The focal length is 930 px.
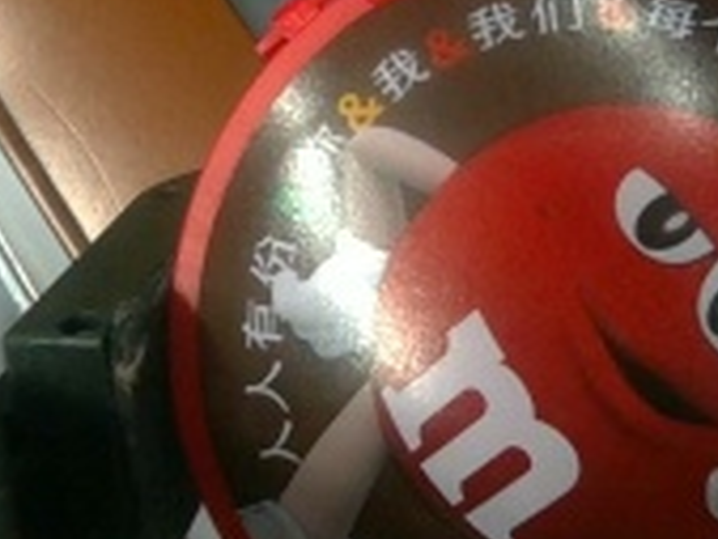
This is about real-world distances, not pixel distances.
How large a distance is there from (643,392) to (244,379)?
0.105ft

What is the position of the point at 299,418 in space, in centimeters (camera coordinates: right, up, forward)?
(-0.4, -1.2, 7.7)

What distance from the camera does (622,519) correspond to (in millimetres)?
75

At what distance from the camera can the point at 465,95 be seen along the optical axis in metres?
0.071

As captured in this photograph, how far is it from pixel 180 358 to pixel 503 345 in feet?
0.085

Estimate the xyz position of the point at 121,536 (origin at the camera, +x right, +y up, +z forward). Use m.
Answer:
(-0.018, -0.020, 0.074)

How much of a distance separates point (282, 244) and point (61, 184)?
0.102m

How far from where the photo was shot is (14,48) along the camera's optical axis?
0.168 metres

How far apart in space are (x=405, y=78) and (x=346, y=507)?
3.5cm

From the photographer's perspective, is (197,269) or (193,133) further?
(193,133)

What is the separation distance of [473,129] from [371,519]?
33 mm

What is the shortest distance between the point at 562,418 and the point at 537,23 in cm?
3.1

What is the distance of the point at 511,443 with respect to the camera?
75 millimetres

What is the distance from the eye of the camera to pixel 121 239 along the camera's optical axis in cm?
8.5

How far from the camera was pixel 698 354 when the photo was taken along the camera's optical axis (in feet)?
0.235

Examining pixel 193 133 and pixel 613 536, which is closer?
pixel 613 536

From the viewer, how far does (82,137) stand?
16.5 cm

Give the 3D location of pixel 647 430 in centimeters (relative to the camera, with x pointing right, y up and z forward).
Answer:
(2.3, -1.3, 7.3)

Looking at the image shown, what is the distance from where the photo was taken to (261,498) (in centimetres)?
7.8

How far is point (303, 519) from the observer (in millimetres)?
78
